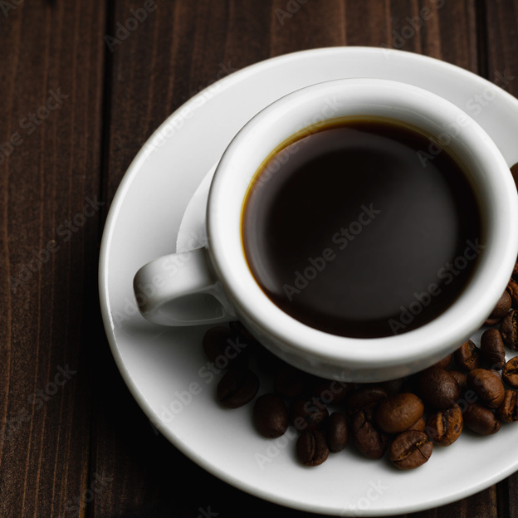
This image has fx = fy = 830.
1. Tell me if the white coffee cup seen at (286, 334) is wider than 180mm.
Nope
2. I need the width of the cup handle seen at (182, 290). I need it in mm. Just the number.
24
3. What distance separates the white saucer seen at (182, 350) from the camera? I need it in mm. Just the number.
227
